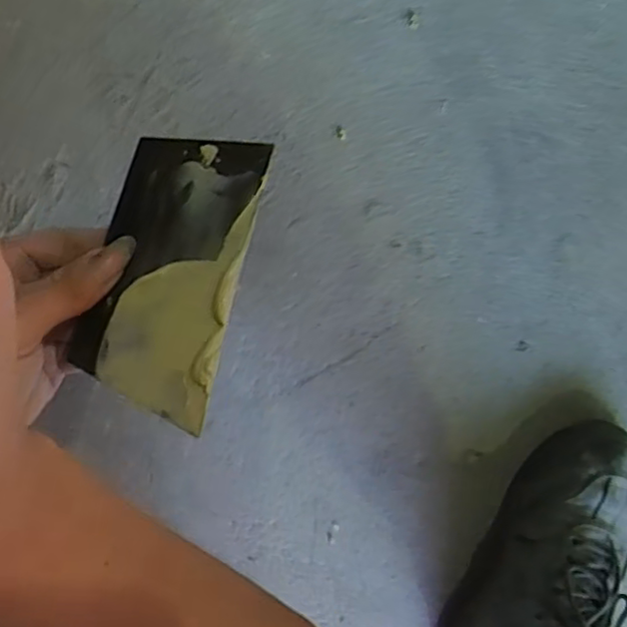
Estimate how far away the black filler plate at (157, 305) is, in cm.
31.3
